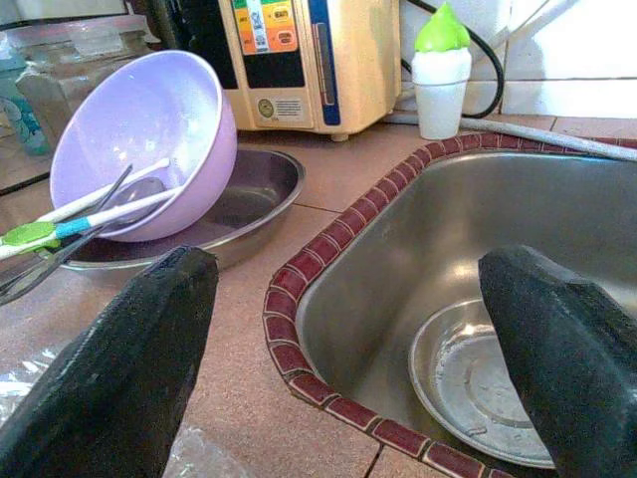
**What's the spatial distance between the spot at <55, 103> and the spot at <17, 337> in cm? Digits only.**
24.2

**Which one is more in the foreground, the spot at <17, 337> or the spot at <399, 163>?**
spot at <17, 337>

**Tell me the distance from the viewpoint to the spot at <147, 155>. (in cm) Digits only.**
32.2

